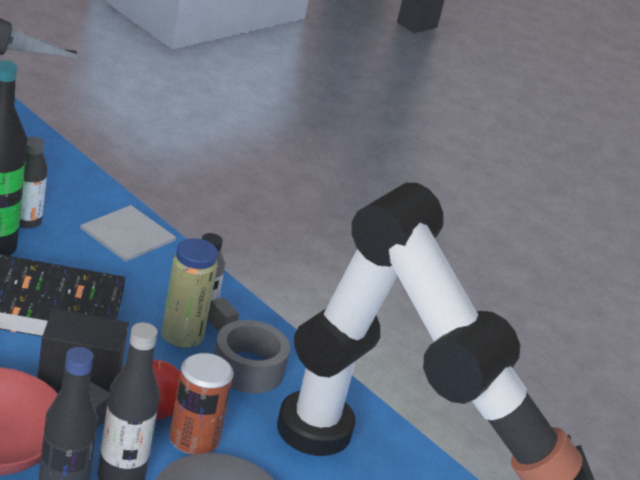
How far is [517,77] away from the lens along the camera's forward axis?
4.72 m

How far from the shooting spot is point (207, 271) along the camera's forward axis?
79.34 inches

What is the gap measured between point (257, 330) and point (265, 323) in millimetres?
16

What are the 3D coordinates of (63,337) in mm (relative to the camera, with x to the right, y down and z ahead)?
(-331, 126, 1912)

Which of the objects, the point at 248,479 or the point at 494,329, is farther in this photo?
the point at 248,479

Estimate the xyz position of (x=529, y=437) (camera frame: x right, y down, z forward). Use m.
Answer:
(0.238, 0.224, 1.682)

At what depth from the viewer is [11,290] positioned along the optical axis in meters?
2.07

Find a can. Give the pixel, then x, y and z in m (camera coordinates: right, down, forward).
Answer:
[201, 403], at (-0.148, 0.205, 1.857)

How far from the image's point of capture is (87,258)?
221.8cm

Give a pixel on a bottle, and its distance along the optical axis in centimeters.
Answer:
(70,423), 169.2 centimeters

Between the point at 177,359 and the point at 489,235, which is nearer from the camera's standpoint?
the point at 177,359

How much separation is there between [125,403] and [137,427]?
0.127 feet

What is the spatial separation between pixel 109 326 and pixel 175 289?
124 millimetres

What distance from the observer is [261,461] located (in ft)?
6.31

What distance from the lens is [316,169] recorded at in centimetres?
401.0

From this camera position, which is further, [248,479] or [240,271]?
[240,271]

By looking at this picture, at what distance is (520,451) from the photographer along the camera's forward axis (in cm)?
169.2

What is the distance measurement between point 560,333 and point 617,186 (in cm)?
81.0

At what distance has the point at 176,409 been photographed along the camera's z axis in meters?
1.89
